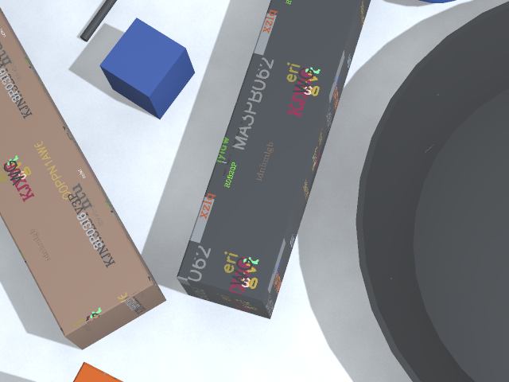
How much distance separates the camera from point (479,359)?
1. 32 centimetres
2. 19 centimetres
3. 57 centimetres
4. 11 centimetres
3
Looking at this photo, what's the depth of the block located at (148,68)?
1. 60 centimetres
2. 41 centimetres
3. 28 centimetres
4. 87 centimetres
1
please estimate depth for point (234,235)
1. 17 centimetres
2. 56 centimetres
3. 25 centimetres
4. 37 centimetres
2
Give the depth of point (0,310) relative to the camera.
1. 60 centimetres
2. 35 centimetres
1
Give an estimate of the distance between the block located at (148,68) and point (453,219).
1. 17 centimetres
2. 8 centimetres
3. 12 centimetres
1
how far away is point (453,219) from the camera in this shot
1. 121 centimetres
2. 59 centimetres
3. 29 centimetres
2
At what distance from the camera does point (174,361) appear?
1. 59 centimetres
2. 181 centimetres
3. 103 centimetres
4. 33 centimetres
1
